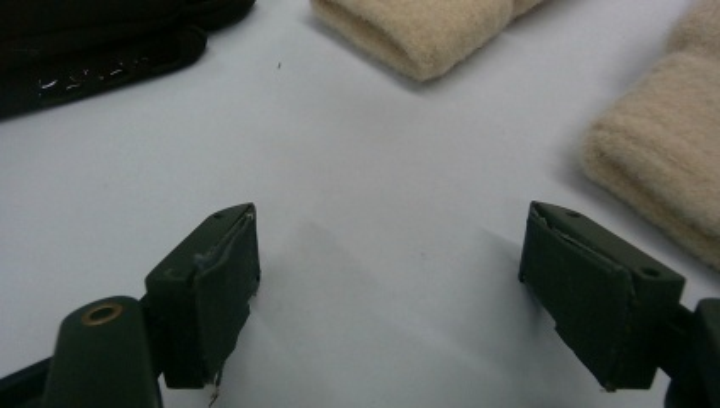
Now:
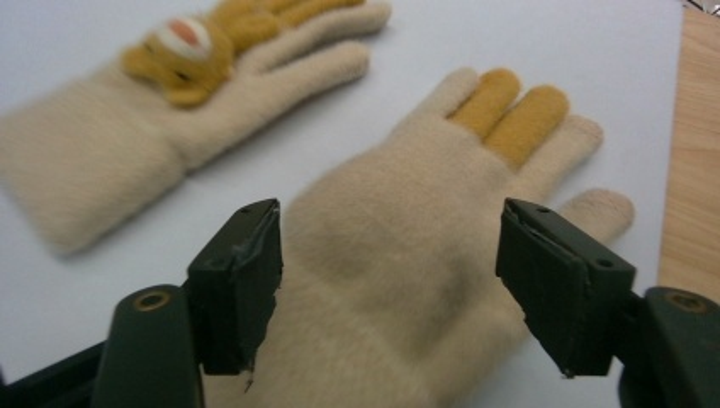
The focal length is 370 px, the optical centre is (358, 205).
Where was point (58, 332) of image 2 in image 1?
[440, 143]
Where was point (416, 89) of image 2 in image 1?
out of view
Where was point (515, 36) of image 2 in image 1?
out of view
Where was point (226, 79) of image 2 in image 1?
out of view
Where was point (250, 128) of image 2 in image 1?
out of view
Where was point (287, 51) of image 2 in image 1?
out of view
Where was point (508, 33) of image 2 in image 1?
out of view
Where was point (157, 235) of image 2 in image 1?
[494, 73]
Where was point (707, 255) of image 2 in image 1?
out of view
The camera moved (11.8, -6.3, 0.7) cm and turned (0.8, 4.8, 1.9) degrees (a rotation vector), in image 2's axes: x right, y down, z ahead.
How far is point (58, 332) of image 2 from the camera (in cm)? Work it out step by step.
Match in image 1: (440, 143)
Lens distortion: small
Without the rotation = (440, 143) rotated by (-0.8, -4.8, -1.9) degrees = (406, 147)
Shift in x = 406 - 58 = 348 px
Pixels from centre = 406 - 358 = 48 px
Depth = (focal length * move right - pixels from centre * move ahead) / shift = (370 * 11.8 - 48 * 0.7) / 348 = (4366 - 33.6) / 348 = 4332.4 / 348 = 12.4 cm
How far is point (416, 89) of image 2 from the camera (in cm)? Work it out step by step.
Match in image 1: out of view, so can't triangulate
Depth by eye ~ 18.9 cm
